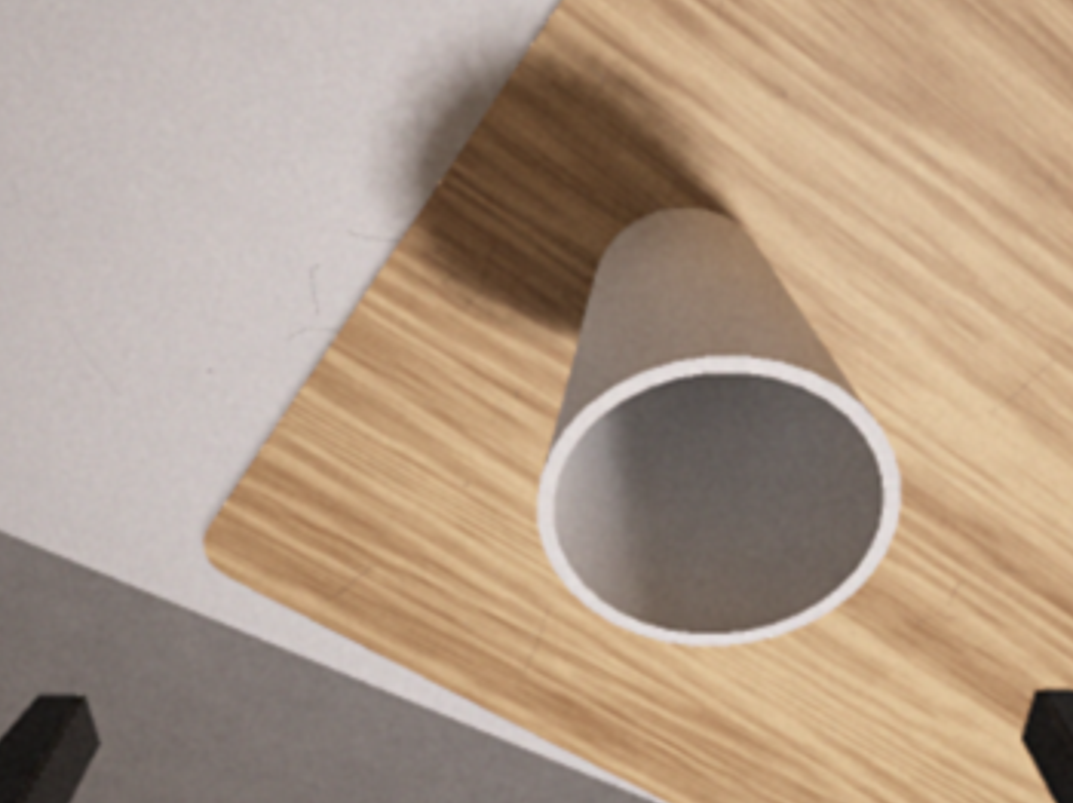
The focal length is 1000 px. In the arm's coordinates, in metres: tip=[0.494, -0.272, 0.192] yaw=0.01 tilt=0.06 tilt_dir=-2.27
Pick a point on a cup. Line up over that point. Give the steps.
Cup: at (712, 455)
Going straight down, the gripper lands at: (586, 136)
Offset right in the image ≈ 0.033 m
Offset up in the image ≈ -0.068 m
Image right, in the arm's axes = (cos(yaw), sin(yaw)) = (cos(0.01), sin(0.01)) = (1.000, 0.010)
Image up, in the arm's axes = (-sin(yaw), cos(yaw)) = (-0.010, 1.000)
Move = offset right × image right + offset up × image up = 0.033 × (1.000, 0.010) + (-0.068) × (-0.010, 1.000) = (0.034, -0.068) m
Target = tip + move = (0.494, -0.272) + (0.034, -0.068) = (0.528, -0.340) m
Length of the move = √(0.034² + (-0.068)²) = 0.076 m
Lined up already (within 0.02 m)? 0.076 ≥ 0.02, so no
